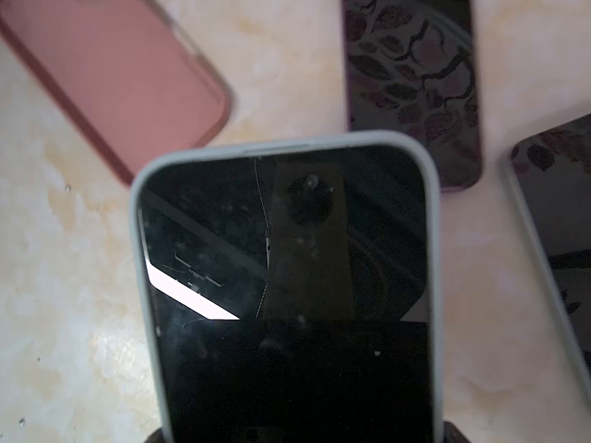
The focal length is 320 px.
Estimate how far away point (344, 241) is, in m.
0.08
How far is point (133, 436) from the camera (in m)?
0.17
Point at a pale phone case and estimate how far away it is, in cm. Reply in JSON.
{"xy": [124, 74], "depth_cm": 18.8}
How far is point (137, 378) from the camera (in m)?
0.18
